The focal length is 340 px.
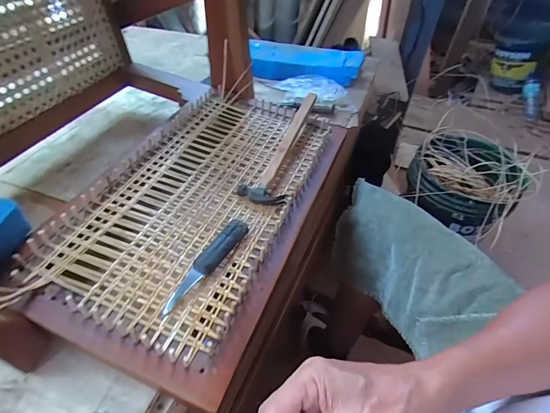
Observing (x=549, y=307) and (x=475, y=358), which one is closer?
(x=475, y=358)

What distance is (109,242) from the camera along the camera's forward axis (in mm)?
415

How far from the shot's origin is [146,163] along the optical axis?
0.52 m

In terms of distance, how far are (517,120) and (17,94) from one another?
8.986 feet

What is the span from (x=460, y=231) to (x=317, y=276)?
435 millimetres

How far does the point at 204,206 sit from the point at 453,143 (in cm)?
89.9

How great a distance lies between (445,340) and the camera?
48.0cm

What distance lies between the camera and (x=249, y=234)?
0.45 metres

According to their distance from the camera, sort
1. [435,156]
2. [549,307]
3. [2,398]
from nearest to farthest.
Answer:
[549,307] < [2,398] < [435,156]

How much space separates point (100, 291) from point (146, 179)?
0.18 meters

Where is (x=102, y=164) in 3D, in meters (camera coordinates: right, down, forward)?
(-0.322, -0.078, 0.628)

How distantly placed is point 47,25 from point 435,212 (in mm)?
962

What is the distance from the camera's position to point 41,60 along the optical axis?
0.55m

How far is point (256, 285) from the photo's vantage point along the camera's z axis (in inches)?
15.69

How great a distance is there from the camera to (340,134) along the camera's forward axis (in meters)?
0.66

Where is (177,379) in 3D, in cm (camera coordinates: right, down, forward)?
(-9.3, 16.5, 32.2)

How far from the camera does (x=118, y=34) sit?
0.67 meters

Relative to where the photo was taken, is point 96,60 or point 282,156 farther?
point 96,60

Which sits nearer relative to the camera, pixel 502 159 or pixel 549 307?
pixel 549 307

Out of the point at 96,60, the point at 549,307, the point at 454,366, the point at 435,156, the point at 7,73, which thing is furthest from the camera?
the point at 435,156

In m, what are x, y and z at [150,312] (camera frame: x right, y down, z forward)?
(-0.135, 0.114, 0.363)

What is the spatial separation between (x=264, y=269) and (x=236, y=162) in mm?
198

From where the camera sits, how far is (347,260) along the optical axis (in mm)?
625
